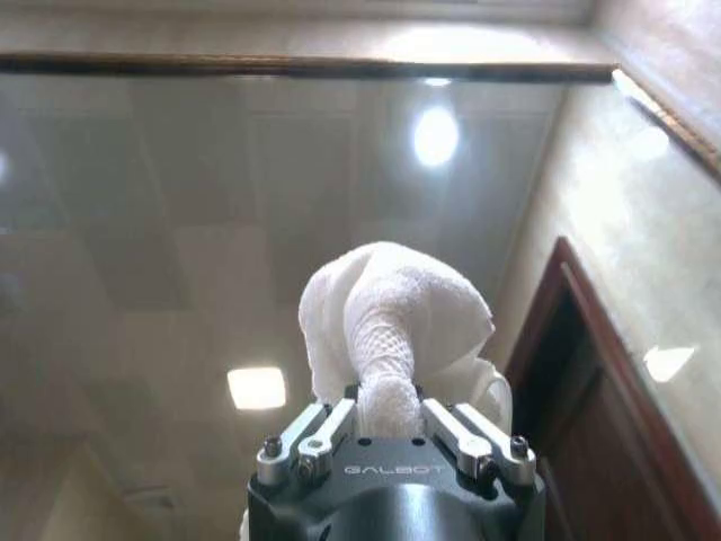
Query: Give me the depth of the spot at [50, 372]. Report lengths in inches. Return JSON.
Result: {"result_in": 54.6}
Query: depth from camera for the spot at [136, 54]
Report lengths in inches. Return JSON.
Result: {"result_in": 24.8}
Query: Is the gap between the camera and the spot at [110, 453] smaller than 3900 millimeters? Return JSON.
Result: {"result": true}
